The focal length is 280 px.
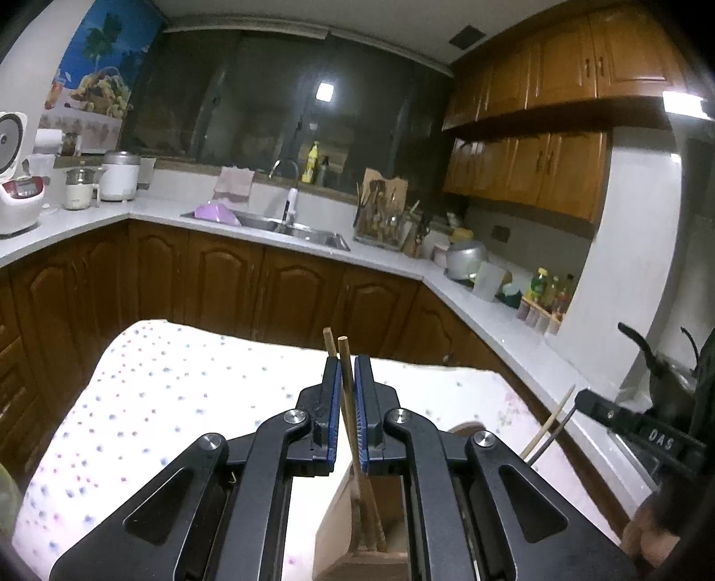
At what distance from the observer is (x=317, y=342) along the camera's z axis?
129.6 cm

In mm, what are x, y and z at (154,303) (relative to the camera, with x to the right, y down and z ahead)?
(-922, 49, 1117)

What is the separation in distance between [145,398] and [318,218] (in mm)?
1449

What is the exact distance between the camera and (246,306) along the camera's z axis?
1.187 m

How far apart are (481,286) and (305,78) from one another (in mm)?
1685

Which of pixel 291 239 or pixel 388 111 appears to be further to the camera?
pixel 388 111

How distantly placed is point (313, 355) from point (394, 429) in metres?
0.409

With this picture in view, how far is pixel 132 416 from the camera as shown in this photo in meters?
0.239

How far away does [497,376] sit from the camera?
0.564 m

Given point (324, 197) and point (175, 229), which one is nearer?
point (175, 229)

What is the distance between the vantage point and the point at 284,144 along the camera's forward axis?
1.567m

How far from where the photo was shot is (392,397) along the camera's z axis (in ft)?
0.318

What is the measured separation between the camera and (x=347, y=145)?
5.318 ft

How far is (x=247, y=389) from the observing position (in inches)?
14.43

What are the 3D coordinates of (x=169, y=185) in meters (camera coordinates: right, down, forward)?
(-1.107, -0.687, 1.399)

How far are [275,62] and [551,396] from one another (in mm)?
2224

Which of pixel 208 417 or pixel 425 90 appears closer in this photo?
pixel 208 417

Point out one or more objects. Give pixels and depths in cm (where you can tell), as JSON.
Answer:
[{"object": "utensil rack", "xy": [384, 219], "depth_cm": 149.0}, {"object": "wooden utensil box", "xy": [340, 532]}, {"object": "chopstick", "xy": [547, 423], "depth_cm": 16.3}, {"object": "dotted tablecloth", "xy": [170, 402], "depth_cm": 28.8}, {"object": "sink", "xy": [291, 228]}, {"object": "white counter", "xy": [402, 263], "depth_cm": 134.2}]
